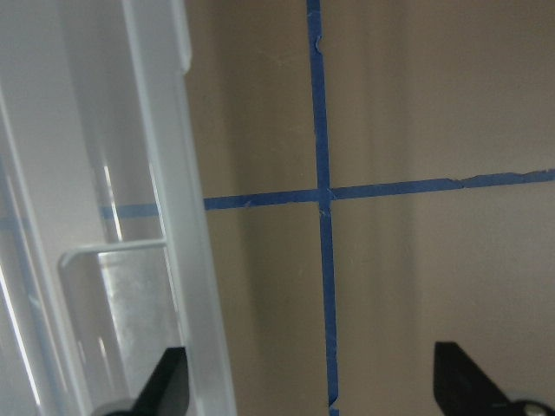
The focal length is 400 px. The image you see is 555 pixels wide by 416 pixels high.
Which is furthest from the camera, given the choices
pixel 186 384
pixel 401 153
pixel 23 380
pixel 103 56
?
pixel 23 380

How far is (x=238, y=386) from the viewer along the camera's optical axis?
36.2cm

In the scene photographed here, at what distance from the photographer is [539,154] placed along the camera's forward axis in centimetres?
32.8

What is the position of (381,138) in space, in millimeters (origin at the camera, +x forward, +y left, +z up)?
(318, -82, 56)

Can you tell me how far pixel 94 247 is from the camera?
32.5 centimetres

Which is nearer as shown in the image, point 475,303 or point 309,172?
point 309,172

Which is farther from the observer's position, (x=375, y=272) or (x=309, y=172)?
(x=375, y=272)

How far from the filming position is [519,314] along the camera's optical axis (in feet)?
1.18

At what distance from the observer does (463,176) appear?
1.079ft

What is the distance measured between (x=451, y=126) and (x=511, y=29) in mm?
84

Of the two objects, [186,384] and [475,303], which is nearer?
[186,384]

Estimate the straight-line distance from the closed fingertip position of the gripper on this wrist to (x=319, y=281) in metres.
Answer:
0.18

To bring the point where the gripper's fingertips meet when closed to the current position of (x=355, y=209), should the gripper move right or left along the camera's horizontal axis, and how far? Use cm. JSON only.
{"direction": "right", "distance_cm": 5.0}

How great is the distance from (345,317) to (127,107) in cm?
24.8

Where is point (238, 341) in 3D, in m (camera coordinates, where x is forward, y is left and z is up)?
(0.352, 0.035, -0.115)

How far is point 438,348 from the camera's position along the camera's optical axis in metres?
0.14

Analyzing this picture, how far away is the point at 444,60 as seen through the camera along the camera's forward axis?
0.31 m

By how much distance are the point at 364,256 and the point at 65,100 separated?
264mm

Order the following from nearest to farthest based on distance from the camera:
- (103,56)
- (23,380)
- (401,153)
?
(103,56), (401,153), (23,380)

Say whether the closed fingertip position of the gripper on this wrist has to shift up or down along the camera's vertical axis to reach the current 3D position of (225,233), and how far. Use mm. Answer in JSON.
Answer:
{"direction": "up", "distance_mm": 38}

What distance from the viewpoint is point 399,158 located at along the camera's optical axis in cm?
32.3

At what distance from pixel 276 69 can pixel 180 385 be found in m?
0.24

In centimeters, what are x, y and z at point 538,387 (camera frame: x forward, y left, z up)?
(38.1, -24.8, -17.0)

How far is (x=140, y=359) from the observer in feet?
1.15

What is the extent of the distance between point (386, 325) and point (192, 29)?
0.950 feet

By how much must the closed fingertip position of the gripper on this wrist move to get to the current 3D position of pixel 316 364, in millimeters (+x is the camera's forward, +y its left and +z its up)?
(201, -21, -82)

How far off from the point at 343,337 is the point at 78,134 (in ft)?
0.90
